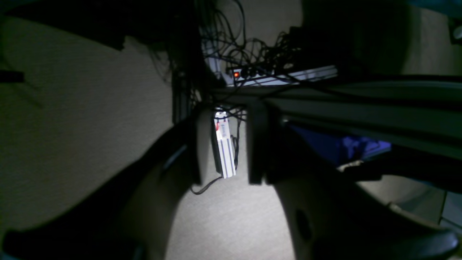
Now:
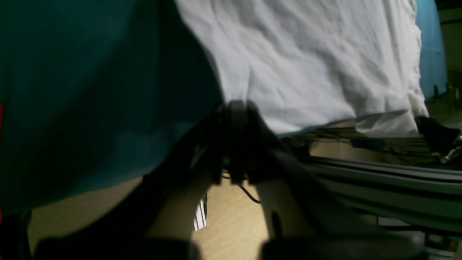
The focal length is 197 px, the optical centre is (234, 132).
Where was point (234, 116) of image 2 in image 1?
moved
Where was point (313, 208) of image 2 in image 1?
on the gripper
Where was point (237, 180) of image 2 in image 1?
on the gripper
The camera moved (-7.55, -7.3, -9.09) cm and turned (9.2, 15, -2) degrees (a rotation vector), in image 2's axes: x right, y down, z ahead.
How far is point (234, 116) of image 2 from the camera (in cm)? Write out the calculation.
Same point in image 1: it moved, so can't triangulate
Estimated depth ≈ 9.8 cm
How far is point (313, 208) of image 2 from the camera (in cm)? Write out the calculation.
Same point in image 1: it moves with the camera, so can't triangulate
Estimated depth ≈ 5.4 cm
